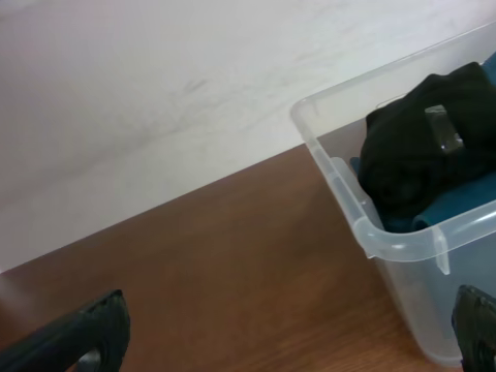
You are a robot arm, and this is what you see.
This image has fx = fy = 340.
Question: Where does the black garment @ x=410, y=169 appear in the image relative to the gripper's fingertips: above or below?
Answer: above

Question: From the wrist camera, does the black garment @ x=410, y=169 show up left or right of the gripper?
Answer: right

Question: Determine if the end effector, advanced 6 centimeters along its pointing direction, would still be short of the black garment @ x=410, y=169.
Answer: yes

